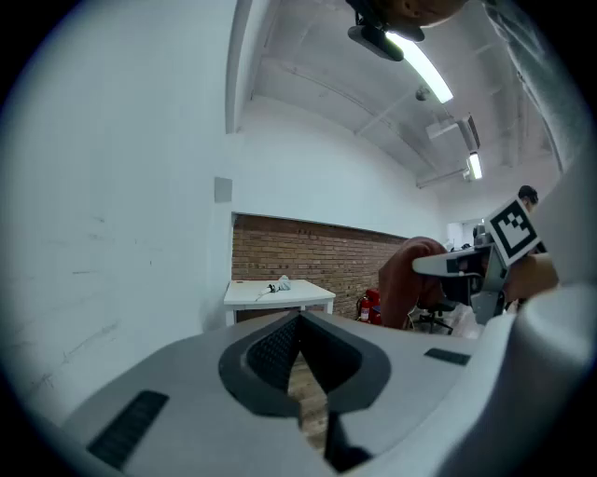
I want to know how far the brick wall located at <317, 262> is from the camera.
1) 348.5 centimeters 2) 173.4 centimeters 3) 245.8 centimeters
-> 2
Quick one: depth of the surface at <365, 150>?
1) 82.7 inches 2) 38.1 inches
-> 1
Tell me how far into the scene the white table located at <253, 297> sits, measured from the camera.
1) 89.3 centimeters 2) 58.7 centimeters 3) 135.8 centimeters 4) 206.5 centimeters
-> 1
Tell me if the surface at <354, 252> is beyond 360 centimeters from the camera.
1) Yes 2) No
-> 2
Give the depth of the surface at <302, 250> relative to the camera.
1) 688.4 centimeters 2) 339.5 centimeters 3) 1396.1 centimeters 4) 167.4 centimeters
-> 4
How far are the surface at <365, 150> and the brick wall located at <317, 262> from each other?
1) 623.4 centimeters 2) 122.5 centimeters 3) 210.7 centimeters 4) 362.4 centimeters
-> 3
